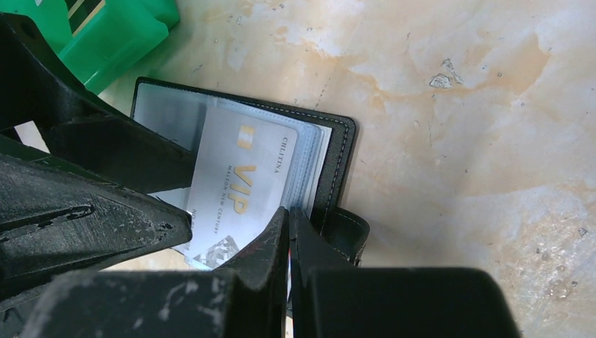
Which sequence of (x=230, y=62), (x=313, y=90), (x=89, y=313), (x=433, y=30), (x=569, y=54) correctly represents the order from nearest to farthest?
(x=89, y=313) < (x=569, y=54) < (x=433, y=30) < (x=313, y=90) < (x=230, y=62)

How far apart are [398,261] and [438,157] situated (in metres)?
0.048

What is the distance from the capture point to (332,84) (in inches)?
5.80

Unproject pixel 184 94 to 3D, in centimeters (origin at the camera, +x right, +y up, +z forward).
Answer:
(-6.8, 4.4, 18.6)

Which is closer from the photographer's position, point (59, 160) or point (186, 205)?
point (59, 160)

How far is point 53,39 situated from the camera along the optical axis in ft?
0.722

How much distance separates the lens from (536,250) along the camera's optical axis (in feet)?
0.361

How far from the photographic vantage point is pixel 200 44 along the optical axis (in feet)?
0.618

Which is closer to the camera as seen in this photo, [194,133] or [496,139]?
[496,139]

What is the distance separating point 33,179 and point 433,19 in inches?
6.21

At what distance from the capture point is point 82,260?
11.5 cm

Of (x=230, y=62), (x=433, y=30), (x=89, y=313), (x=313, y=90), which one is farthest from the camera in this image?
(x=230, y=62)

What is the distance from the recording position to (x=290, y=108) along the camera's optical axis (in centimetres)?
15.6

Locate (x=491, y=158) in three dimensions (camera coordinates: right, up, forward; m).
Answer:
(0.074, 0.004, 0.116)

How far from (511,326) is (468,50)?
0.384ft

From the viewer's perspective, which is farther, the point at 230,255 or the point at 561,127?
the point at 230,255

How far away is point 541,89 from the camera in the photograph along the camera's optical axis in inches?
4.27

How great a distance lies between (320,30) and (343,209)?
0.086 meters

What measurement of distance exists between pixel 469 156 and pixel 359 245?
57 mm

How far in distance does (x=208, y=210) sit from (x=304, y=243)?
0.088 meters

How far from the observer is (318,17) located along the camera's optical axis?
0.150 meters

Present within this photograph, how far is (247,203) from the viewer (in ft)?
0.521

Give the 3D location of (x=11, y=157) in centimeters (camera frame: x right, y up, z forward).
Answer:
(-9.0, 0.3, 9.6)
